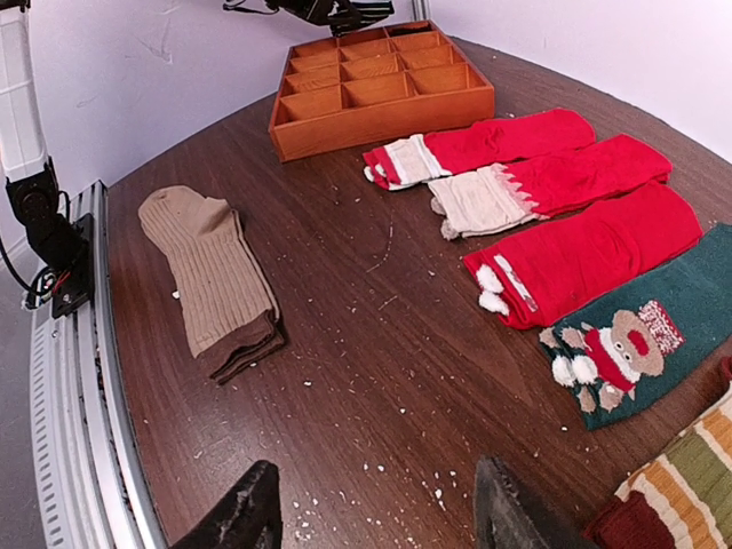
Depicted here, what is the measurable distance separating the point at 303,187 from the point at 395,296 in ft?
0.61

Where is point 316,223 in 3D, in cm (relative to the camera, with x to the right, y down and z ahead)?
(-5.4, -4.7, 37.9)

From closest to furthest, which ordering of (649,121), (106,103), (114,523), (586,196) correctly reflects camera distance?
(114,523), (586,196), (649,121), (106,103)

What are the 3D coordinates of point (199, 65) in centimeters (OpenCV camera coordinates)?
(-29.7, -35.5, 56.3)

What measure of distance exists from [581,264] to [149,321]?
0.40 meters

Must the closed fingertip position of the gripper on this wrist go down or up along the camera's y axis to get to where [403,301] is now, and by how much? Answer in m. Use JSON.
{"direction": "up", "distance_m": 0.031}

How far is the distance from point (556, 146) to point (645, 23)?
25.3 cm

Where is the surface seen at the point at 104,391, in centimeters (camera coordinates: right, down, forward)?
(-25.6, 11.6, 30.1)

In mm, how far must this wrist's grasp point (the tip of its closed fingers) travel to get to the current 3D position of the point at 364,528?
151

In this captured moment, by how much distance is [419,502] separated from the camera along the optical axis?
208 mm

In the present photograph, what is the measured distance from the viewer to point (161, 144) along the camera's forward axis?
0.61 m

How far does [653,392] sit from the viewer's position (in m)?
0.21

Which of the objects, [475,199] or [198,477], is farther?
[475,199]

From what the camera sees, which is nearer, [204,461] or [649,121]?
[204,461]

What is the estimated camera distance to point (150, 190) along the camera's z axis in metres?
0.50

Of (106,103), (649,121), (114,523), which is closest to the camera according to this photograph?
(114,523)

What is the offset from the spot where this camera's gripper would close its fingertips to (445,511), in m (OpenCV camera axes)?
(0.043, 0.090, 0.109)

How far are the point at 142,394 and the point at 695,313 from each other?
459 millimetres

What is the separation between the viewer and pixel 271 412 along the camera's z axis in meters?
0.26

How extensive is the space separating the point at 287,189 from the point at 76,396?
12.68 inches

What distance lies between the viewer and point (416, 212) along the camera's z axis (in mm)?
363

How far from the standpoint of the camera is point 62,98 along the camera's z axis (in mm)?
454

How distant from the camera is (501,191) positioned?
13.43 inches

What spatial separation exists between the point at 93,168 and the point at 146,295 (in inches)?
15.20

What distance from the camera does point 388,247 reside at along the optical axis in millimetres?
341

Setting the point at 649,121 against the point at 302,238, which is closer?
the point at 302,238

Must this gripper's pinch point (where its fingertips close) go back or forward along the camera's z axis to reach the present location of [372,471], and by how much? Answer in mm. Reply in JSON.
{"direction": "forward", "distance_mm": 133}
